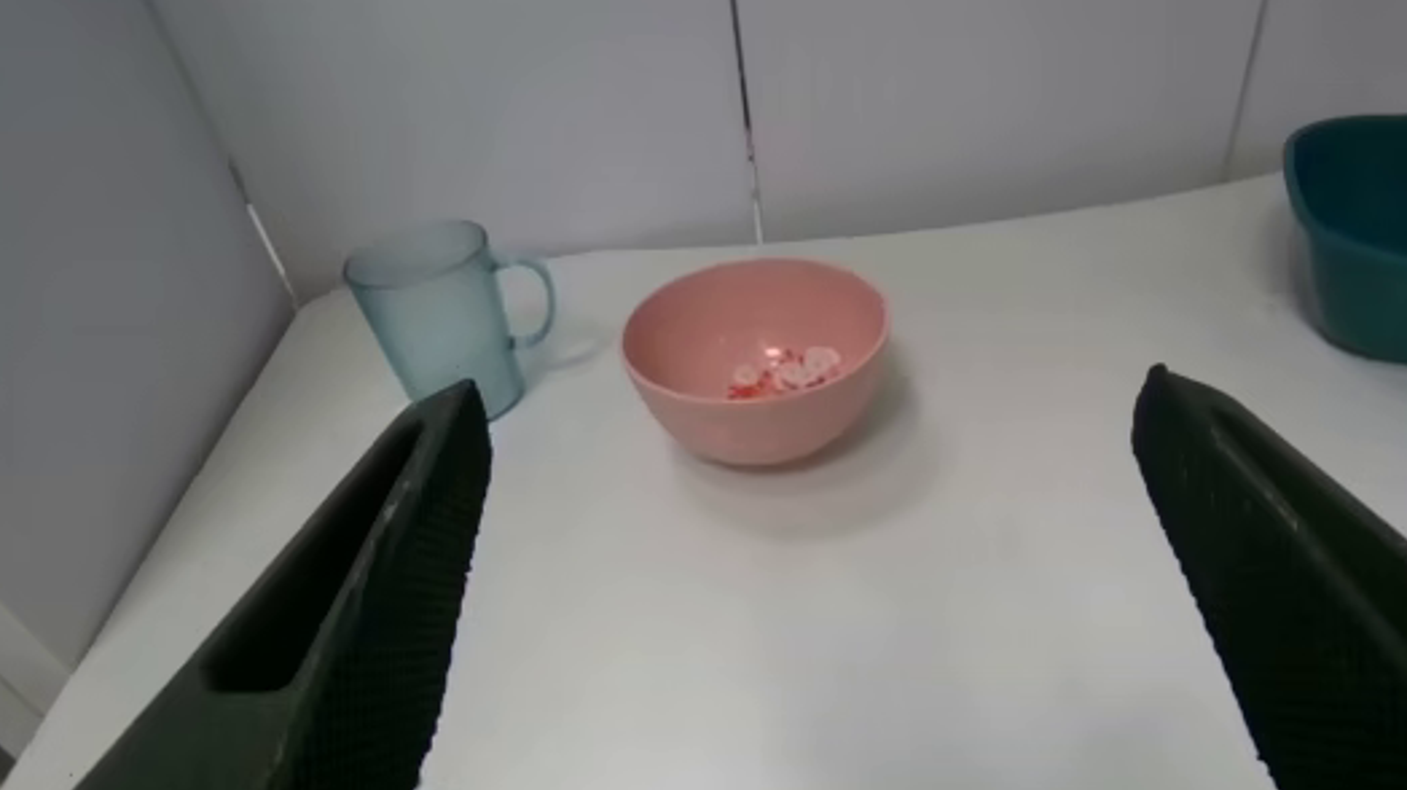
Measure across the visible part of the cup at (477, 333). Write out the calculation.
Physical size ≈ 12.5 cm
Opposite edges: (421, 225), (514, 404)
Apparent size = √((514 − 421)² + (404 − 225)²) = 202 px
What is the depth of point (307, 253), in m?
0.721
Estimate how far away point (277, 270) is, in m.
0.717
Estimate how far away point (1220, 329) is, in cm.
54.1
